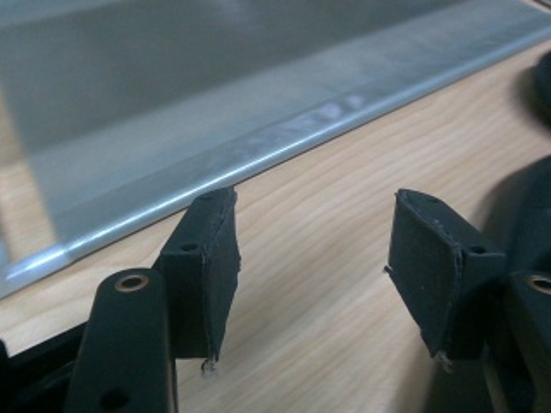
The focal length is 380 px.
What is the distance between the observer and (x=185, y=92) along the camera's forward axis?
0.247 meters

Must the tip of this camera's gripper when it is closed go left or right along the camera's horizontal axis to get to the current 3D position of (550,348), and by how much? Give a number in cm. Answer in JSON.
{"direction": "right", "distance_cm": 2.8}

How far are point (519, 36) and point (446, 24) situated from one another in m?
0.059

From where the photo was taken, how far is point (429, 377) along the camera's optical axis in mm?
154

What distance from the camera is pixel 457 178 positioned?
0.219 meters

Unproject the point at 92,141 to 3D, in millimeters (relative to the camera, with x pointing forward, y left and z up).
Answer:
(218, 107, 38)

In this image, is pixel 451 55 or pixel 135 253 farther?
pixel 451 55

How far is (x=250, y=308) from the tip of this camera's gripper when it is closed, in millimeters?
72

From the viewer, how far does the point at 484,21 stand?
0.319 m

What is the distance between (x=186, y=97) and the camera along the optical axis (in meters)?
0.244

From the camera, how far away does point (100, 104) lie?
0.778ft

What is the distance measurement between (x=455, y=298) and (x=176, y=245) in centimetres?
5.7

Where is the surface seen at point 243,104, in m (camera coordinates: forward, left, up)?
(0.242, 0.021, 0.066)

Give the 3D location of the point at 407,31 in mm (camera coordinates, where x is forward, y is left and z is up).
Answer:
(305, -108, 144)

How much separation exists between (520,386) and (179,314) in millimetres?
64

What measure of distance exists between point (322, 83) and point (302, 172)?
0.080 meters

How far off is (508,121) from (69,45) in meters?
0.315

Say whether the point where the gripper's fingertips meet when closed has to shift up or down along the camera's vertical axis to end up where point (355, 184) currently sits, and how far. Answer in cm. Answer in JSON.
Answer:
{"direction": "up", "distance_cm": 2.0}

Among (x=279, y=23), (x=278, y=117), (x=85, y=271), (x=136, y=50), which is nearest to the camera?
(x=85, y=271)

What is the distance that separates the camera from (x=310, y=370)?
15.4 centimetres

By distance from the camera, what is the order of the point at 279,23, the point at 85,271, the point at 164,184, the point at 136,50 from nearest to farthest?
the point at 85,271 → the point at 164,184 → the point at 136,50 → the point at 279,23

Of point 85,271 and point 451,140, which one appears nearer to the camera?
point 85,271

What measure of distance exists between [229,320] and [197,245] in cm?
9.8

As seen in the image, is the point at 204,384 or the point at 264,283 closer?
the point at 204,384

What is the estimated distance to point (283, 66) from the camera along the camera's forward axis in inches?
10.58

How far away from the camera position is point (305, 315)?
0.551 feet

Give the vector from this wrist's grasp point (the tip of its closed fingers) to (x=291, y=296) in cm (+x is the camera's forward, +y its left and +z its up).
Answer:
(6.0, 0.4, -3.4)
